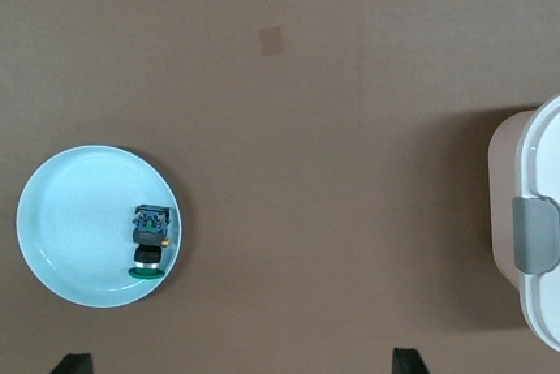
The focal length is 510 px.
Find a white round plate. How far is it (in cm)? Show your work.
Position in the image: (81, 198)
Opposite edges: (17, 236), (179, 216)
Apparent span = √((179 - 17)² + (236 - 216)²) = 163 px
Physical span ≈ 18.5 cm
Depth = focal length × physical span / apparent span = 510 × 18.5 / 163 = 57.9 cm
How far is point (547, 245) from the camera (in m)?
0.416
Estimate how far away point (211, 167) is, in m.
0.570
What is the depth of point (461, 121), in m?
0.560
